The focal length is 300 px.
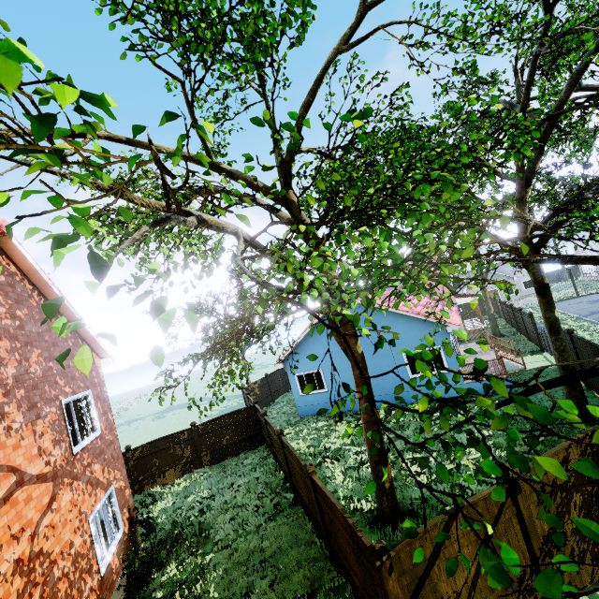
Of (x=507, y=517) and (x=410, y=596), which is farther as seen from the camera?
(x=507, y=517)

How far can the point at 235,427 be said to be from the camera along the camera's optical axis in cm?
1634

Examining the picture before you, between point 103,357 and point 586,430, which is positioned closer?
point 586,430

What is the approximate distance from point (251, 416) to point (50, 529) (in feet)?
36.5

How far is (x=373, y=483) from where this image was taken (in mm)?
2457

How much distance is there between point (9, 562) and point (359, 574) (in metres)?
5.97

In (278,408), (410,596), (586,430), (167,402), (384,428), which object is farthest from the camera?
(167,402)

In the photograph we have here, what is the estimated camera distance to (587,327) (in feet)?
72.0

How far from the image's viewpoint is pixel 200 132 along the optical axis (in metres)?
1.85

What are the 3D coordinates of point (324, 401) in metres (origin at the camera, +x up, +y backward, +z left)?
(-6.40, -18.70, -1.55)

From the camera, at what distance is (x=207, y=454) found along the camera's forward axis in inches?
620

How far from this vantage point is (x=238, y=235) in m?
4.93

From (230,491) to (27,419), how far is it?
8.81 m

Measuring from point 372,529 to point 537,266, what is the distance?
10500 mm

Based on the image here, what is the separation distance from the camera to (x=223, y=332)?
943 cm

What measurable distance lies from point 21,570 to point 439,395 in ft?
24.1

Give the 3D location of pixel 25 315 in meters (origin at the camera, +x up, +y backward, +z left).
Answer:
(-0.38, -7.04, 6.43)

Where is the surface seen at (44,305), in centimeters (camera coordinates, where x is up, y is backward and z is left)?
(-3, -129, 110)

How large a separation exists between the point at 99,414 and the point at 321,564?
7919 millimetres

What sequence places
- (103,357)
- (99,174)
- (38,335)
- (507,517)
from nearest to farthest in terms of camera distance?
(99,174)
(507,517)
(38,335)
(103,357)

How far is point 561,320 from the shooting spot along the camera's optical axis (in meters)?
26.0

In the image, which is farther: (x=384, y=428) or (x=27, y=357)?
(x=27, y=357)

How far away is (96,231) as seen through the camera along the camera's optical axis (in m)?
5.02
